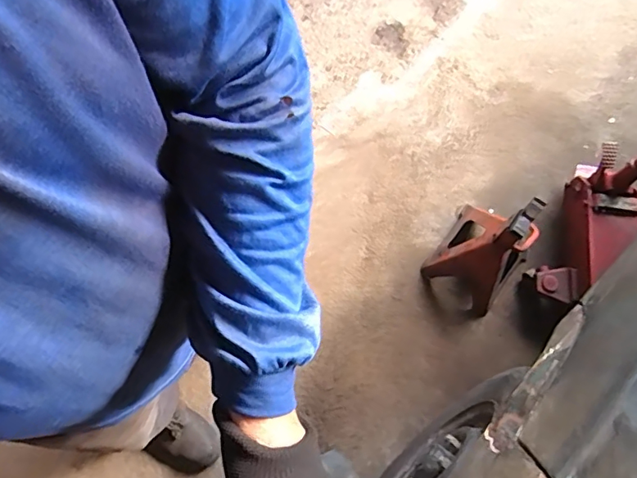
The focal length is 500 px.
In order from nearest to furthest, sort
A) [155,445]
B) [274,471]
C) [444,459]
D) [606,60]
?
1. [274,471]
2. [444,459]
3. [155,445]
4. [606,60]

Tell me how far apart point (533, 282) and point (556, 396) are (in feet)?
3.074

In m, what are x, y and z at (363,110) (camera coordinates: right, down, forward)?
(0.151, -0.428, 1.665)

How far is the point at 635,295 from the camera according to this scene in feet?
2.111

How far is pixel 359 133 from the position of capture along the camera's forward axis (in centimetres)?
164.2

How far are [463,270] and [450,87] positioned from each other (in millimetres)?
674

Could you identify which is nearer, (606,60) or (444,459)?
(444,459)

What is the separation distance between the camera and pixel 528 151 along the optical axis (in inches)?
61.28

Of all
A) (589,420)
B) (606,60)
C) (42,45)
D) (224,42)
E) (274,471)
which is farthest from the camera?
(606,60)

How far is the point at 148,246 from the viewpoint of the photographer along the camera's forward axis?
0.331 m

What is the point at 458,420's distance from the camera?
1.089 meters

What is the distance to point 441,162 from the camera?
1.593 metres

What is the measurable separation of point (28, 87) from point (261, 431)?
0.251 metres

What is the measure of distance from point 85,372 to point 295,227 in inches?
6.76

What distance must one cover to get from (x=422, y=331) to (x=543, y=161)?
648 millimetres

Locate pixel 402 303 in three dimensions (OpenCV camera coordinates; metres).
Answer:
(0.246, 0.188, 1.466)

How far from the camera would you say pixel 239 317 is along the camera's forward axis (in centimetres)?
34.1

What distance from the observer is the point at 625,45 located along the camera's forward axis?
1.664 m

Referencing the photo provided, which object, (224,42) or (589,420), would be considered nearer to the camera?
(224,42)

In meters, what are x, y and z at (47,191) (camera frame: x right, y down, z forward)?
(-0.129, -0.022, 0.238)

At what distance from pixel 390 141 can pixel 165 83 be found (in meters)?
1.379

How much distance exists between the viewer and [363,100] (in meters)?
1.669
